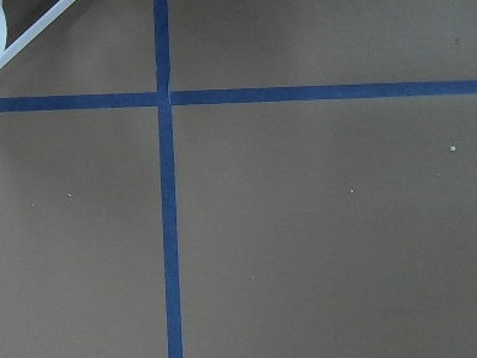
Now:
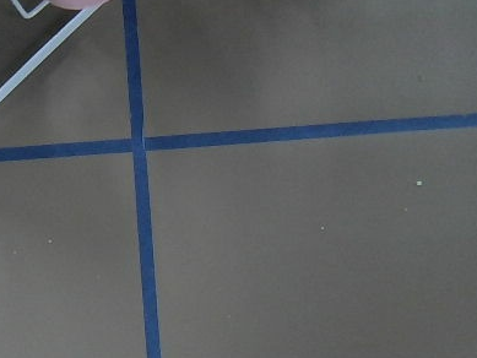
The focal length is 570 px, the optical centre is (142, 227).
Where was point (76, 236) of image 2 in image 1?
[96, 191]
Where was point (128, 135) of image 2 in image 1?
[153, 88]
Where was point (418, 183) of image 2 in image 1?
[452, 148]
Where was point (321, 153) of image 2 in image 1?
[352, 115]
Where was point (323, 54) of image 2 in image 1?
[358, 12]
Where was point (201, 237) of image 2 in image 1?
[225, 197]
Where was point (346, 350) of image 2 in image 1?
[369, 317]
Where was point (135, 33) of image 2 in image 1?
out of view
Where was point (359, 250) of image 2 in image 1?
[387, 216]
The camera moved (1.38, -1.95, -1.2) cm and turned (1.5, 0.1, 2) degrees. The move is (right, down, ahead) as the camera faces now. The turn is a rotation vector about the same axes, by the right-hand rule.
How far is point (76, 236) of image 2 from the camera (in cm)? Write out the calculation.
Same point in image 1: (96, 191)
Lens distortion: small
Corrected for the turn = (96, 191) rotated by (-1.5, -0.1, -2) degrees = (94, 208)
Parallax in y = 208 - 236 = -28 px
Pixels from centre = 208 - 227 = -19 px
Depth = (focal length * move down - pixels from centre * move ahead) / parallax = (570 * (-1.95) - (-19) * (-1.2)) / (-28) = (-1111.5 - 22.8) / (-28) = -1134.3 / (-28) = 40.5 cm
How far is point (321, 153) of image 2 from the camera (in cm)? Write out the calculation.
Same point in image 1: (352, 115)
Lens distortion: small
Corrected for the turn = (352, 115) rotated by (-1.5, -0.1, -2) degrees = (346, 123)
Parallax in y = 123 - 153 = -30 px
Pixels from centre = 123 - 227 = -104 px
Depth = (focal length * move down - pixels from centre * move ahead) / parallax = (570 * (-1.95) - (-104) * (-1.2)) / (-30) = (-1111.5 - 124.8) / (-30) = -1236.3 / (-30) = 41.2 cm
